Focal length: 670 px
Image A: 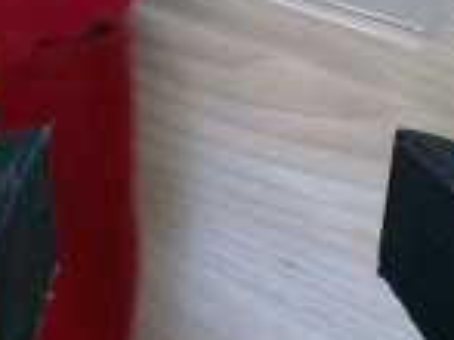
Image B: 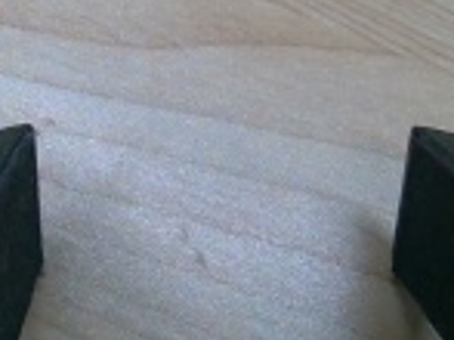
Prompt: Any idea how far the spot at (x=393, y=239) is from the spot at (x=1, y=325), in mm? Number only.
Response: 66

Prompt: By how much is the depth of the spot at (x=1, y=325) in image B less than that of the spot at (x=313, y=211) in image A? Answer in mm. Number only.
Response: 129

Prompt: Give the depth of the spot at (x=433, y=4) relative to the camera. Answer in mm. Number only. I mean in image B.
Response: 139

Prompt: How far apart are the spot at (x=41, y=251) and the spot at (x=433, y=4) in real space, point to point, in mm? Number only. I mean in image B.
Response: 92

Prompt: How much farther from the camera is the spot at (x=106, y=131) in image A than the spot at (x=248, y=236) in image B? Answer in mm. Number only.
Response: 70

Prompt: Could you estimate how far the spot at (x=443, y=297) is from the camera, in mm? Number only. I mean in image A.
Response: 90

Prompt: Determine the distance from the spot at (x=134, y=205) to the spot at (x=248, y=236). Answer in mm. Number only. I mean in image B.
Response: 20

